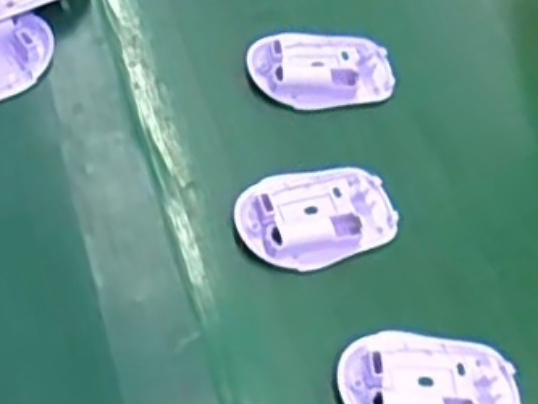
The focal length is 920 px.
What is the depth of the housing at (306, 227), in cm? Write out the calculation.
Edge pixels: (236, 231), (397, 212)
Actual size ≈ 9.8 cm
Apparent size = √((397 - 236)² + (231 - 212)²) = 162 px
Depth = focal length × actual size / apparent size = 920 × 9.8 / 162 = 55.7 cm
